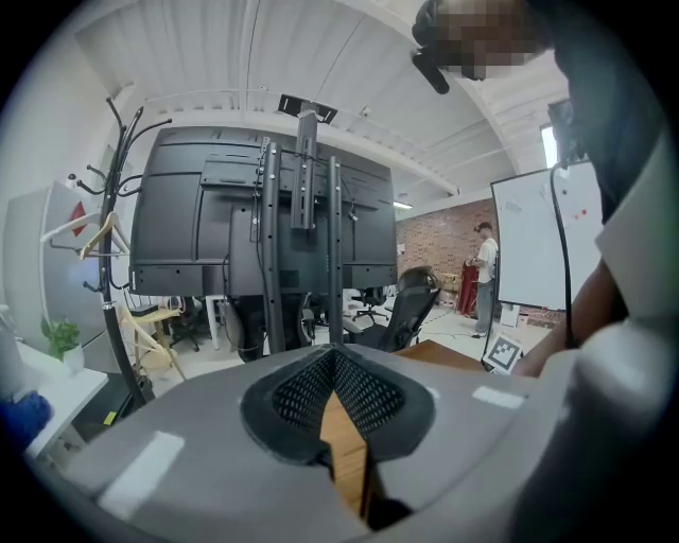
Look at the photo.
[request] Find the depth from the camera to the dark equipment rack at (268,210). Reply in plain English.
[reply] 41 centimeters, roughly.
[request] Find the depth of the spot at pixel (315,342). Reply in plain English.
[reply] 218 centimeters, roughly.
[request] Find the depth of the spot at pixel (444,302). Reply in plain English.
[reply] 369 centimeters, roughly.
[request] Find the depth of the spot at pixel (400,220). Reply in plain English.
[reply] 460 centimeters, roughly.
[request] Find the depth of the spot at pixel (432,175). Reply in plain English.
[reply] 271 centimeters, roughly.
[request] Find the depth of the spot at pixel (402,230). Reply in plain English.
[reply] 470 centimeters, roughly.
